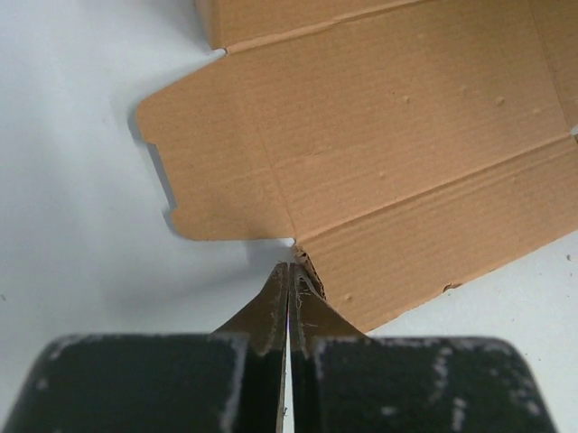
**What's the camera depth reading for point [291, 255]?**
about 6.1 inches

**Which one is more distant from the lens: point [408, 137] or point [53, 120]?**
point [408, 137]

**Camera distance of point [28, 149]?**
about 5.1 inches

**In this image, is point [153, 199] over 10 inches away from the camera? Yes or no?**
no

